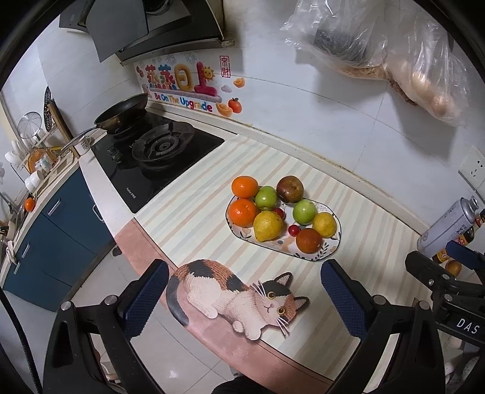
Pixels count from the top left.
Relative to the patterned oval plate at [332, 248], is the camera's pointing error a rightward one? no
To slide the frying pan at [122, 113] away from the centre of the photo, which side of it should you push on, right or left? right
